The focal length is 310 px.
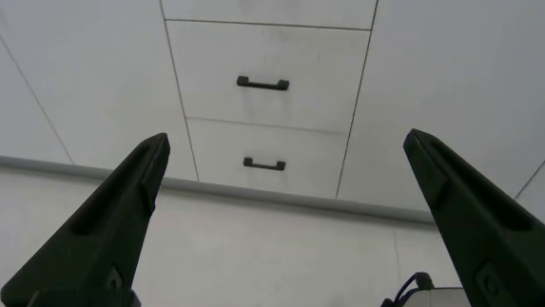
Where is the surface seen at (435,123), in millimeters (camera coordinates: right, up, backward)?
(324, 60, -627)

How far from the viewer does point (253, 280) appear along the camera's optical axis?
0.752 m

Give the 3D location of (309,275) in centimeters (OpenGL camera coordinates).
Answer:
(9.2, -30.2, -76.5)

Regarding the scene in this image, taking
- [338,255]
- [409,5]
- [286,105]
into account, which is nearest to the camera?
[409,5]

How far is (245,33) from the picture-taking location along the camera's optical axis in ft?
1.884

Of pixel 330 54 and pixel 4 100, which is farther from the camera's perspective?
pixel 4 100

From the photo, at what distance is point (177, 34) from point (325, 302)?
2.172 feet

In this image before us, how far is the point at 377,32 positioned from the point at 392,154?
0.272m

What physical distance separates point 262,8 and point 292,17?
0.175ft

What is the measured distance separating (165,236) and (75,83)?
437 mm

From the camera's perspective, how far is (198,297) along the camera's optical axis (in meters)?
0.721

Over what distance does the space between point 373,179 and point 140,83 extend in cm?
57.4

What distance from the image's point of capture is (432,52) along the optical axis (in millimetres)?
543

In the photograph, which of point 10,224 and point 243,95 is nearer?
point 243,95

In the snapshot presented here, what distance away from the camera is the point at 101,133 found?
31.38 inches

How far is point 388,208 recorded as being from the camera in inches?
34.38

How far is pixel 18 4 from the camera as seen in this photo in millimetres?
617

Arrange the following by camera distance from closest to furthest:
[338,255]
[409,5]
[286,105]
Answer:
[409,5] < [286,105] < [338,255]

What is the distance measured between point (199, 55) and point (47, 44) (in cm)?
34.1

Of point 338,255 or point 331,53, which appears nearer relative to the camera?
point 331,53

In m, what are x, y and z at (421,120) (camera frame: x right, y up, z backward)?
(0.298, 0.066, -0.627)

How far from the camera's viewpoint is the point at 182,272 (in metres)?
0.765

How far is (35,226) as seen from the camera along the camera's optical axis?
85.8 cm
